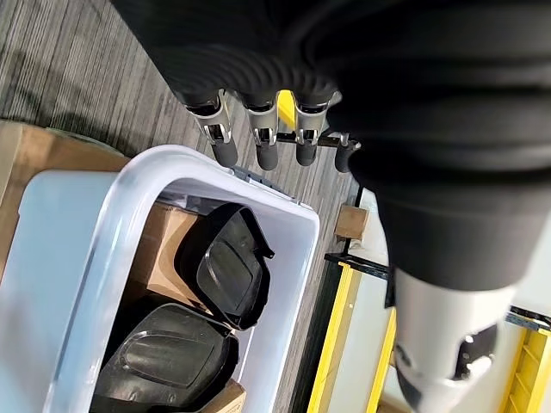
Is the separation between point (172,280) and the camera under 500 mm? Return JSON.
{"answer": true}
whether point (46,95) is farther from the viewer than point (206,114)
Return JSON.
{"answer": true}
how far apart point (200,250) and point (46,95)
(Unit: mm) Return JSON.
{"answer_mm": 407}
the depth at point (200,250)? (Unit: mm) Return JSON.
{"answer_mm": 277}
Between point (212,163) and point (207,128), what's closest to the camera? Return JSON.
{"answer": "point (207,128)"}
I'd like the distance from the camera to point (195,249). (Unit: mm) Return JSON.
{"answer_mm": 280}
